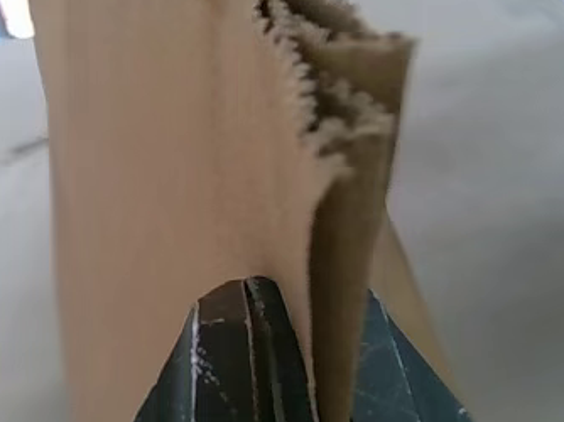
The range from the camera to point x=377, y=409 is 2.5 inches.
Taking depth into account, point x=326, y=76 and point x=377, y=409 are 1.3 inches apart.
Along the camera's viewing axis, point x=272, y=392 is 2.5 inches out.
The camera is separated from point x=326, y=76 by 2.7 inches.
